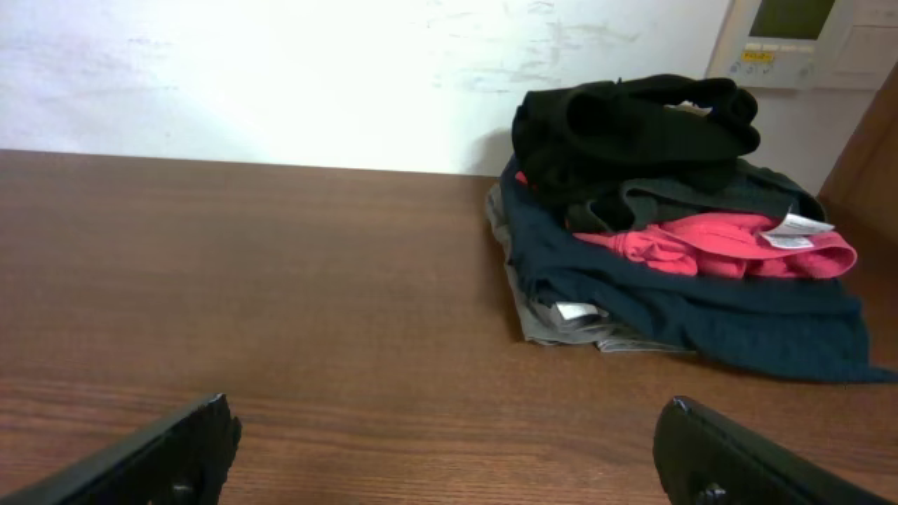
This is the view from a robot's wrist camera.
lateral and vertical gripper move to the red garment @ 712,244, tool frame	20 cm right, 7 cm down
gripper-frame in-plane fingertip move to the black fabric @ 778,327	24 cm right, 11 cm down
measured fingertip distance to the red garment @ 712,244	32 cm
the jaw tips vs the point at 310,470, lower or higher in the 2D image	higher
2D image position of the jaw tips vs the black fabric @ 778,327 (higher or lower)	lower
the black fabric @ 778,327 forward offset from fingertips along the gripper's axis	20 cm
